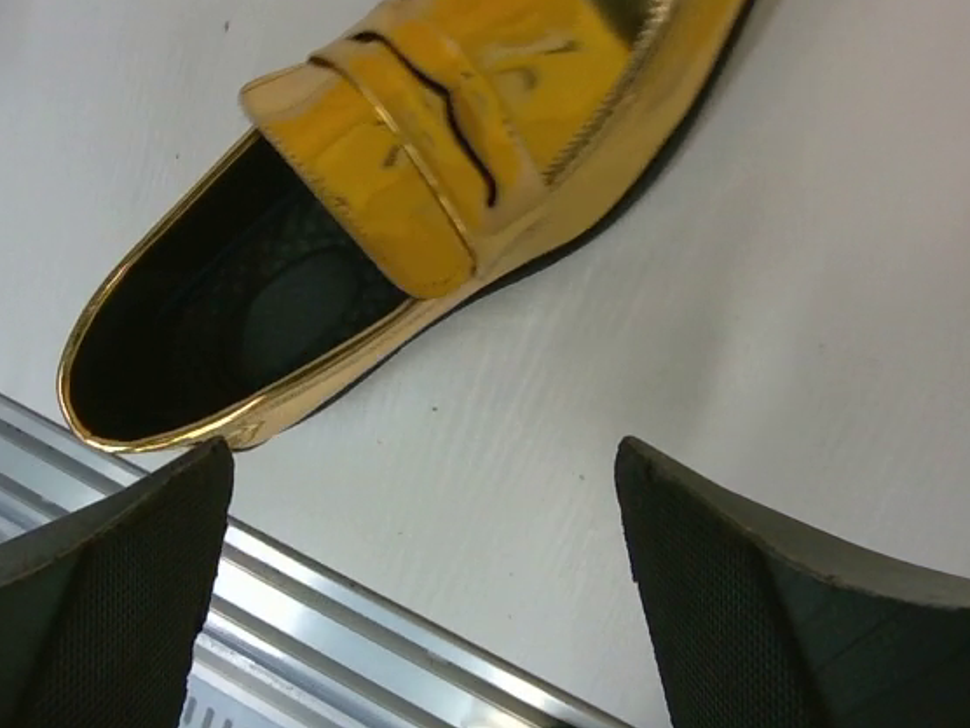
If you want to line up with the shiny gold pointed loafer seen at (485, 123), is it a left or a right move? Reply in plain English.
Compared with the jaws, the shiny gold pointed loafer seen at (485, 123) is off to the right.
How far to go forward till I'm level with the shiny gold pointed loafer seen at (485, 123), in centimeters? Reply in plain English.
Along the gripper's pointing direction, the shiny gold pointed loafer seen at (485, 123) lies ahead of the fingertips by 8.7 centimetres.
